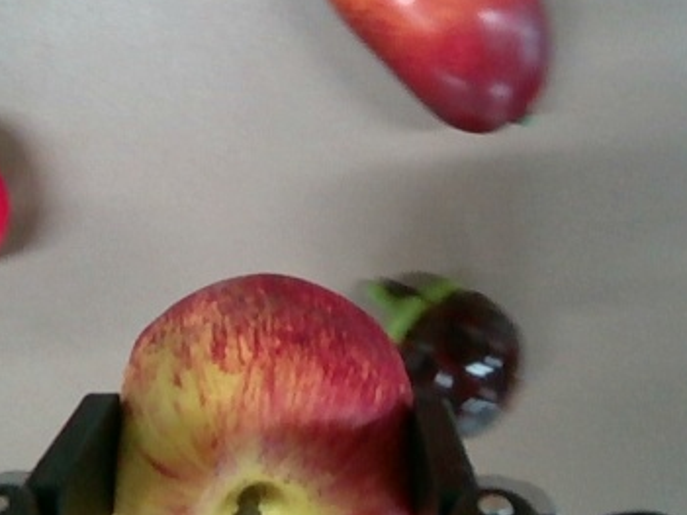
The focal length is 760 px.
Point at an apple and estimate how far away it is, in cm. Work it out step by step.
Pixel: (265, 455)
Edge pixels: (120, 452), (406, 452)
Apparent size = 406 - 120 = 286 px
Real size ~ 5.6 cm
Depth = focal length * real size / apparent size = 760 * 5.6 / 286 = 14.9 cm
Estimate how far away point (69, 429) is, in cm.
14.1
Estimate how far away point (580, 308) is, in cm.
34.8
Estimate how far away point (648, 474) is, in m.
0.364
